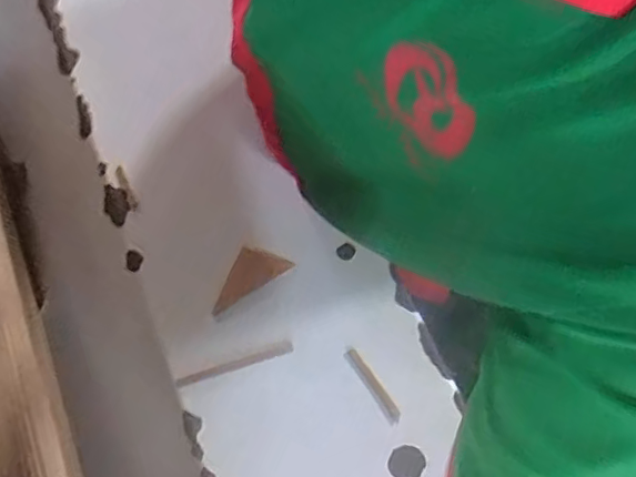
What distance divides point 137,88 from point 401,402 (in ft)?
1.23

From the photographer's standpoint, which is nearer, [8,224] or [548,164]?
[548,164]

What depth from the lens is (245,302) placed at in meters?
0.51

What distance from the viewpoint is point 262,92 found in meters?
0.48

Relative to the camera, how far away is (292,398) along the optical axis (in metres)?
0.48

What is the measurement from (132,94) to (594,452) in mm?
502

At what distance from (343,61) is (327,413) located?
28.1 centimetres

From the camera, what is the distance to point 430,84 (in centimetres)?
25.6

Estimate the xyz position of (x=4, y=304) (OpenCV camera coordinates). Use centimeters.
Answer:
(-26.6, 5.6, 53.3)

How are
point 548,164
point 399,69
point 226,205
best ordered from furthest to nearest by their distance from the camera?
point 226,205
point 399,69
point 548,164

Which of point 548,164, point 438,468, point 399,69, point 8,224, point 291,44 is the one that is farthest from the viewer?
point 8,224

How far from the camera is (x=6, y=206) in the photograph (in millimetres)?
636

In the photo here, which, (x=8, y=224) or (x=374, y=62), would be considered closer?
(x=374, y=62)

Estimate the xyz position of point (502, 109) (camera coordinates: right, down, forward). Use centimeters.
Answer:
(6.7, -4.7, 22.8)

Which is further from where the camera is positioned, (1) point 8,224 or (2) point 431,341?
(1) point 8,224

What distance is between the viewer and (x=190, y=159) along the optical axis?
565mm

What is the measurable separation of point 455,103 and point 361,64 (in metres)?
0.06

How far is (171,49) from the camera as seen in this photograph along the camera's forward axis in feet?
1.98

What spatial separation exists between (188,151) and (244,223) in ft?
0.30

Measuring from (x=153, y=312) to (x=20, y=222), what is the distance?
0.740ft

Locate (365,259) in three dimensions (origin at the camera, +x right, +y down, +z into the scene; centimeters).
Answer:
(4.0, 1.7, 52.3)

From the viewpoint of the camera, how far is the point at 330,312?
505mm

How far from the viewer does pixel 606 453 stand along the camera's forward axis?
0.749ft
